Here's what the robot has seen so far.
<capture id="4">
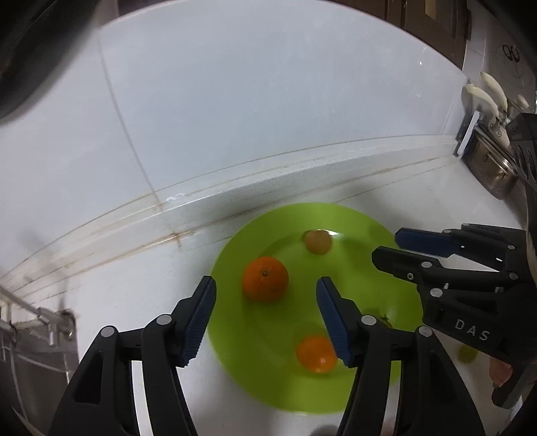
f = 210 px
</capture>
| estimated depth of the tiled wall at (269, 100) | 17.2 cm |
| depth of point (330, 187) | 28.2 cm |
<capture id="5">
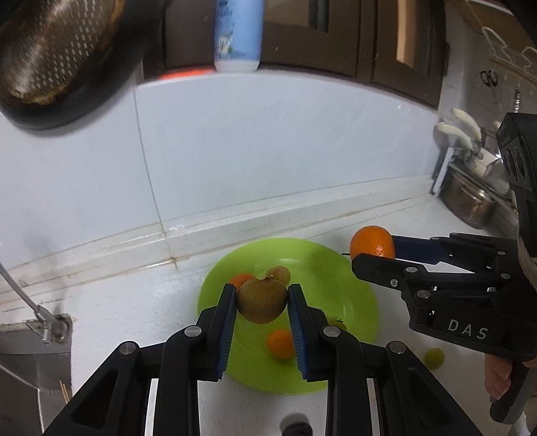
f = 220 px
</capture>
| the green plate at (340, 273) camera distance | 28.5 cm |
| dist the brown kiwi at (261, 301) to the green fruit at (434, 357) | 25.2 cm |
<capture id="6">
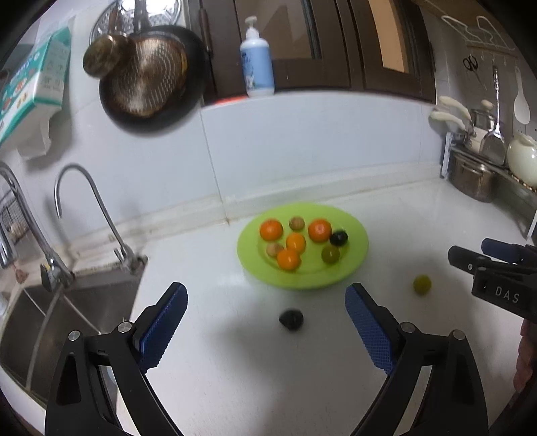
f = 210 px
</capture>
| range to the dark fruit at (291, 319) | 21.5 cm |
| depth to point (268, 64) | 31.3 cm |
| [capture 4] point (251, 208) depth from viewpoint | 25.6 cm |
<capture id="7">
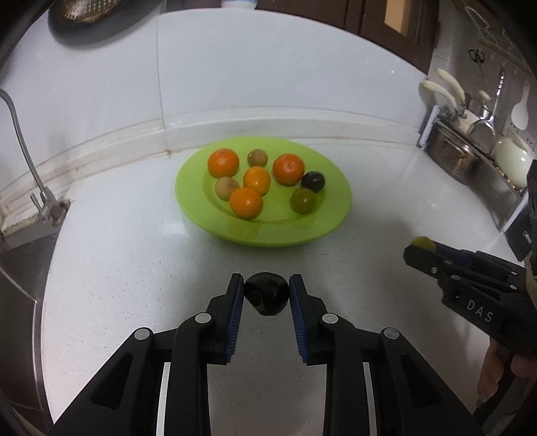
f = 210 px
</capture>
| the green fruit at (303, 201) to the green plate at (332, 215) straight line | 3.6 cm |
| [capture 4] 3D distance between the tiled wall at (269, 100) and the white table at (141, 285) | 23.9 cm |
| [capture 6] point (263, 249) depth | 34.3 cm |
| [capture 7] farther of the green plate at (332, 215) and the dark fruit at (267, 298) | the green plate |
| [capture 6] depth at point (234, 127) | 36.3 cm |
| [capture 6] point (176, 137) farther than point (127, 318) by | 8.8 cm |
